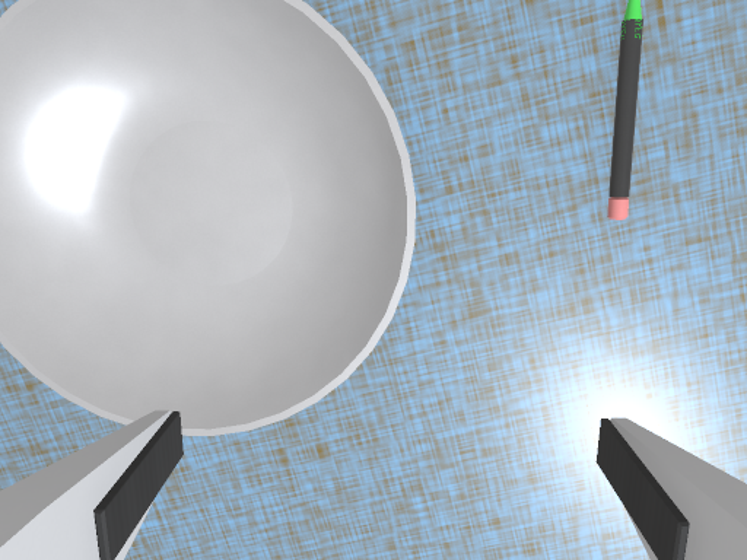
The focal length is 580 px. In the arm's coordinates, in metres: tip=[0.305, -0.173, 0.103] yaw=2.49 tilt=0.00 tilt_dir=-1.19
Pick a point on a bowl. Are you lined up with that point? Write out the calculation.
Bowl: pixel (196, 206)
Where the gripper would land: (390, 294)
Offset right in the image: about -0.084 m
Offset up in the image: about 0.039 m
Image right, in the arm's axes = (cos(yaw), sin(yaw)) = (cos(2.49), sin(2.49)) = (-0.795, 0.606)
Image up, in the arm's axes = (-sin(yaw), cos(yaw)) = (-0.606, -0.795)
Move = offset right * image right + offset up * image up = -0.084 * (-0.795, 0.606) + 0.039 * (-0.606, -0.795) = (0.043, -0.082) m
Goal = tip + move = (0.305, -0.173) + (0.043, -0.082) = (0.348, -0.255) m
Distance to move = sqrt(0.043^2 + (-0.082)^2) = 0.093 m
Lined up (within 0.02 m)? 0.093 >= 0.02, so no
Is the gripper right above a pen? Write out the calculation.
Pen: pixel (625, 111)
Where the gripper would land: (390, 294)
Offset right in the image: about 0.092 m
Offset up in the image: about 0.079 m
Image right, in the arm's axes = (cos(yaw), sin(yaw)) = (cos(2.49), sin(2.49)) = (-0.795, 0.606)
Image up, in the arm's axes = (-sin(yaw), cos(yaw)) = (-0.606, -0.795)
Move = offset right * image right + offset up * image up = 0.092 * (-0.795, 0.606) + 0.079 * (-0.606, -0.795) = (-0.121, -0.007) m
Goal = tip + move = (0.305, -0.173) + (-0.121, -0.007) = (0.184, -0.180) m
Distance to move = sqrt((-0.121)^2 + (-0.007)^2) = 0.121 m
Lined up (within 0.02 m)? 0.121 >= 0.02, so no
